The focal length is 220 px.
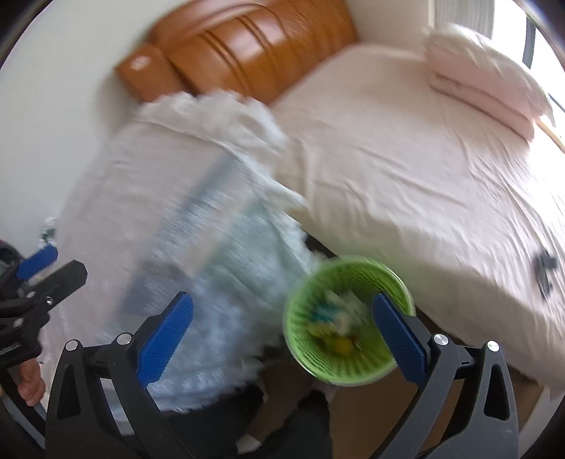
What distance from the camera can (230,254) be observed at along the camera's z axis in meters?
0.310

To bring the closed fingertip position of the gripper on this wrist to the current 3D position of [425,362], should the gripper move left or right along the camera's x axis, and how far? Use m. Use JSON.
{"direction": "right", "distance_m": 0.052}

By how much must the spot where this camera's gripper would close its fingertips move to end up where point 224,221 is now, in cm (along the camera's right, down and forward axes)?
(-7.6, -5.1, 14.9)

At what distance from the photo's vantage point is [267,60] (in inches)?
26.07

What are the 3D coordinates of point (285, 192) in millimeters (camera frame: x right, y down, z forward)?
(6, -63, 339)

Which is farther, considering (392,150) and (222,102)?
(392,150)

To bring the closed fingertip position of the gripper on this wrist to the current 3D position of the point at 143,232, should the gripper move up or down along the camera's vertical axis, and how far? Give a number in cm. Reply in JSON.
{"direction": "up", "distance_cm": 3.6}

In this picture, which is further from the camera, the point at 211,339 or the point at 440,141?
the point at 440,141

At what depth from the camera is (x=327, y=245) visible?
1.906 feet

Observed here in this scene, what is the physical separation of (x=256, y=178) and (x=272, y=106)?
0.664 m

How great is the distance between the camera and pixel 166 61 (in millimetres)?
444

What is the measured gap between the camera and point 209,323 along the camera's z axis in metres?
0.354

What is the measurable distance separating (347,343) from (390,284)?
0.817 ft

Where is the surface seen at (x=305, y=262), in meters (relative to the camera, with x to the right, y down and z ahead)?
(0.058, 0.072, 0.516)

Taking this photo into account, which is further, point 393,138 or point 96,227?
point 393,138

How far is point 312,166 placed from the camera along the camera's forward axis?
1.978 ft

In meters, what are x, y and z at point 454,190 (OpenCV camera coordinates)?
(0.489, -0.120, 0.467)

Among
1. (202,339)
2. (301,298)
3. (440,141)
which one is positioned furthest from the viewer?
(440,141)

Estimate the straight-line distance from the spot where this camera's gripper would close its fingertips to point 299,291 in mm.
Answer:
325

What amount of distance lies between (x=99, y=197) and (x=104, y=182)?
0.040m

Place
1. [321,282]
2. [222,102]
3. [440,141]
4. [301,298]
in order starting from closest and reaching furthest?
[222,102] → [301,298] → [321,282] → [440,141]

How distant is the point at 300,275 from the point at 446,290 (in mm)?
376

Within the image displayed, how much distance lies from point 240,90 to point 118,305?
29.65 inches

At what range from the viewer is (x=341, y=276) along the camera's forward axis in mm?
515

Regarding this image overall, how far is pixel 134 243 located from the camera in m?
0.235

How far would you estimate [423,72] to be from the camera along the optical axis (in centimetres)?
73.7

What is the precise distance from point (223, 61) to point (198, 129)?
1.624ft
